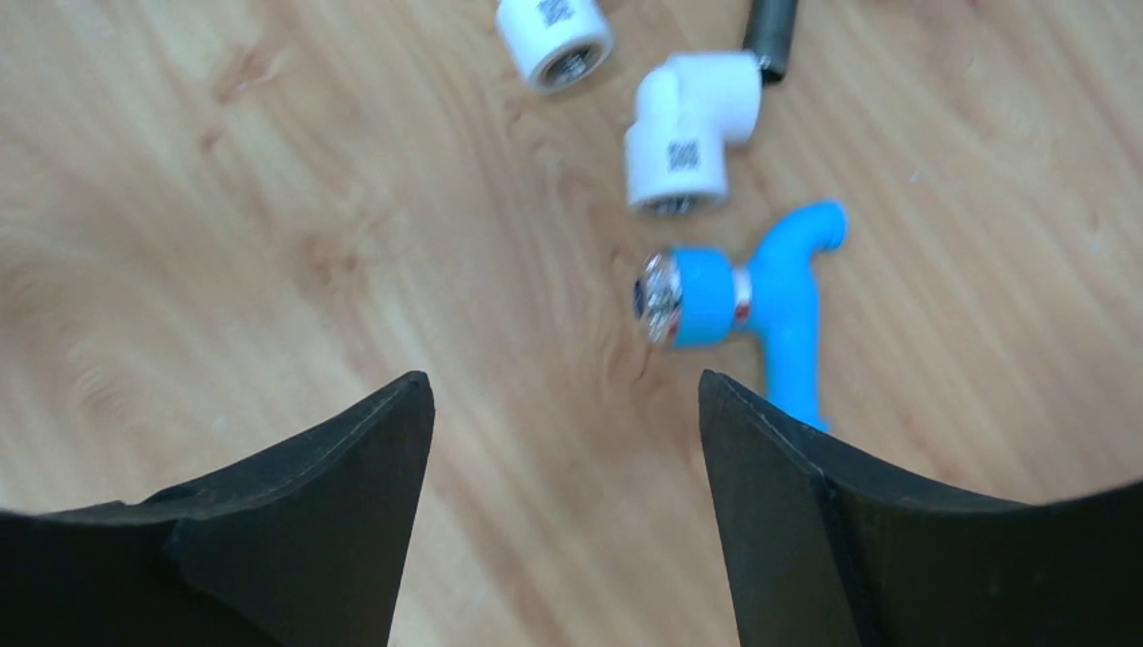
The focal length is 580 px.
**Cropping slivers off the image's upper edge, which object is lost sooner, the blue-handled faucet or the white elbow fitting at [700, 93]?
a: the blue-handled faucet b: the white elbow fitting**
b

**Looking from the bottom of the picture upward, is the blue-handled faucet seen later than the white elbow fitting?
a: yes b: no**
b

